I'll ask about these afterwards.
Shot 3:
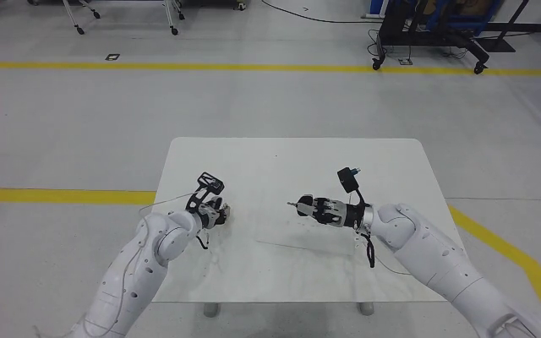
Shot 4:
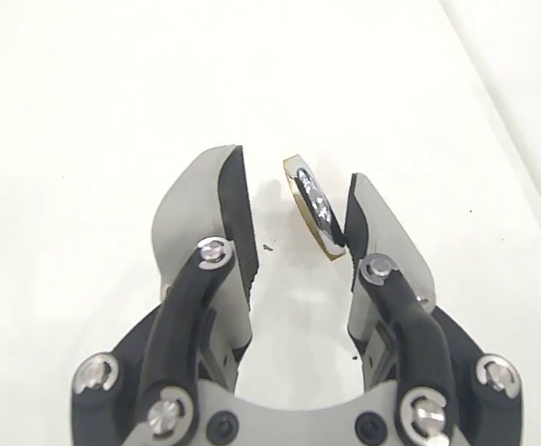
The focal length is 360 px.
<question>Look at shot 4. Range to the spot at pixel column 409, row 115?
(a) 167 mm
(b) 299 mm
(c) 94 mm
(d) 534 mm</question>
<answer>a</answer>
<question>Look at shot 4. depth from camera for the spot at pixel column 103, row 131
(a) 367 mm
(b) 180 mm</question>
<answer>b</answer>
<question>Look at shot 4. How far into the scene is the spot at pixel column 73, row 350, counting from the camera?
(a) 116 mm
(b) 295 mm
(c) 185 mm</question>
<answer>c</answer>
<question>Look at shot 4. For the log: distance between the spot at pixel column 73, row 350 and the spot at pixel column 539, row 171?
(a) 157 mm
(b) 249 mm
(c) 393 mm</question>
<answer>b</answer>
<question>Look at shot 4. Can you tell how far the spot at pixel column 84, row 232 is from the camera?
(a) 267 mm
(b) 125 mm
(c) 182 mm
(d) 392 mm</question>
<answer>c</answer>
